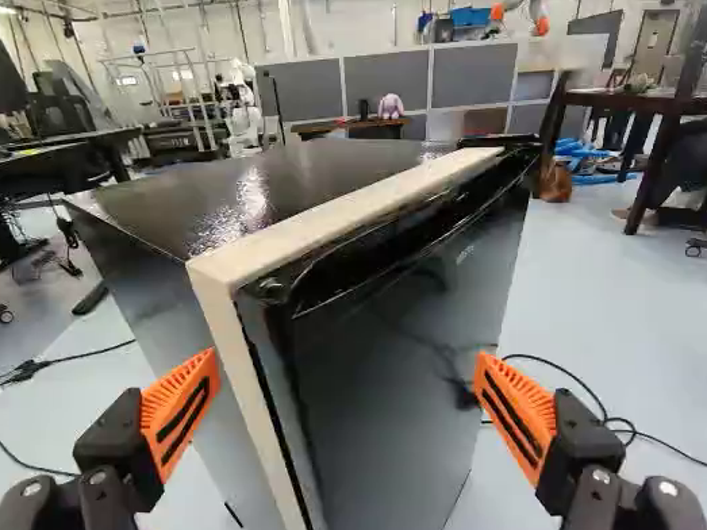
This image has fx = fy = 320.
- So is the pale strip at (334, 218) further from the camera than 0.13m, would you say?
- Yes
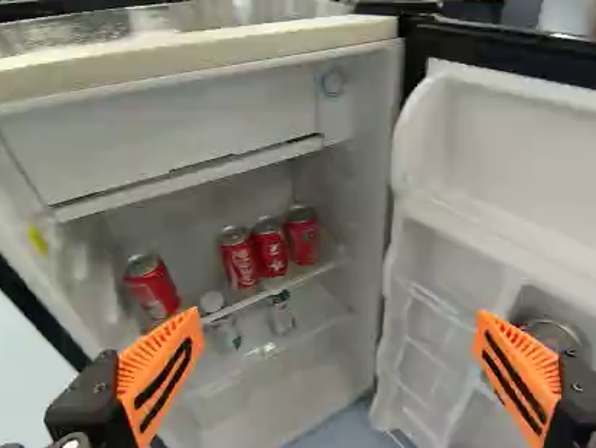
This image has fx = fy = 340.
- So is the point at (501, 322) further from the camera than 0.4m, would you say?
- No
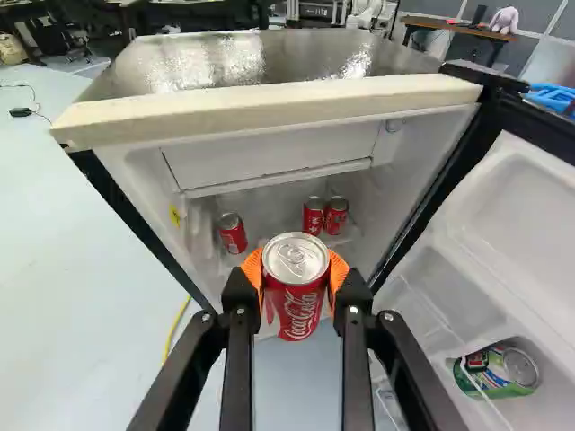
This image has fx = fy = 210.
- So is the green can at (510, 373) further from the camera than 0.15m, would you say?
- Yes
